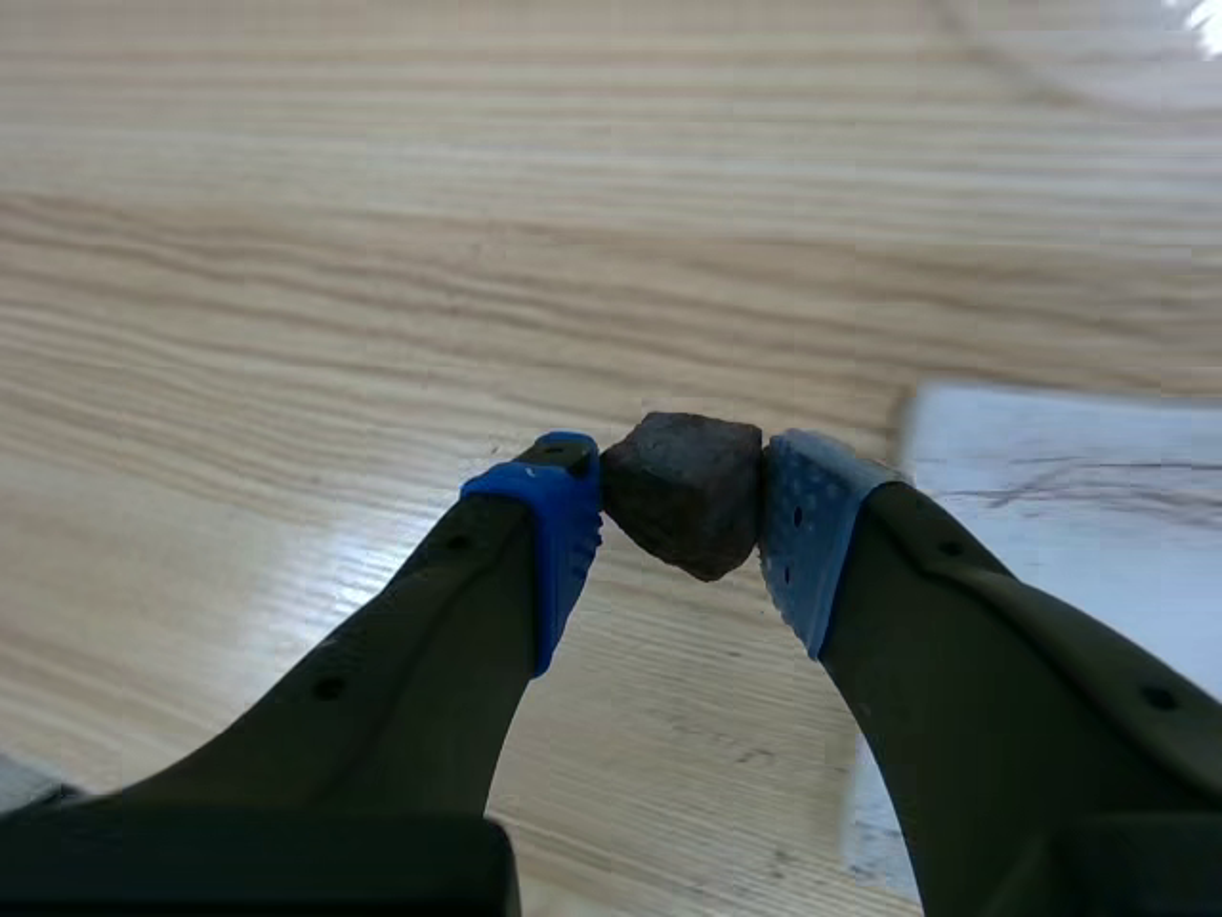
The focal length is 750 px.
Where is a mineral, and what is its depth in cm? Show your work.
Pixel: (684, 488)
Edge pixels: (602, 492), (760, 500)
Size in the image = sqrt((760 - 602)**2 + (500 - 492)**2) = 158 px
Actual size ~ 2.9 cm
Depth = focal length * actual size / size in the image = 750 * 2.9 / 158 = 13.8 cm
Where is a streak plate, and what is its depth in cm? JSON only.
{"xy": [1072, 509], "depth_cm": 12.1}
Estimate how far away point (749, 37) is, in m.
0.136
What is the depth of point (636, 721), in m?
0.173
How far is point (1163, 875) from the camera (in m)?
0.048
